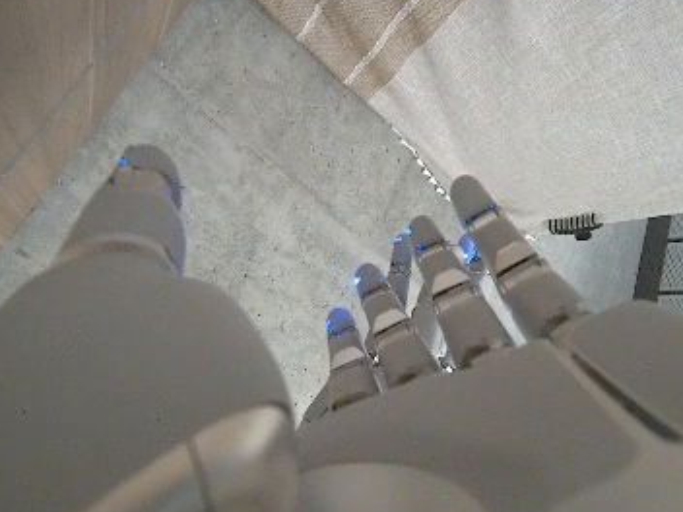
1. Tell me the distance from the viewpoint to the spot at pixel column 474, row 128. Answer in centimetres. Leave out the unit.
80.7
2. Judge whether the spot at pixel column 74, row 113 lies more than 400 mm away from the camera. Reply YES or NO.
YES
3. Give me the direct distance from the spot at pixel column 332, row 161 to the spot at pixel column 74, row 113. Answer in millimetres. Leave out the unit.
464
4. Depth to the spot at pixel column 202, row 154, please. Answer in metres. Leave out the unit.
0.749
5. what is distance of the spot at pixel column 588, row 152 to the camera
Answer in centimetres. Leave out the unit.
72.3
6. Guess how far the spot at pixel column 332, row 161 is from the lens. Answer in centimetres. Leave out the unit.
87.1
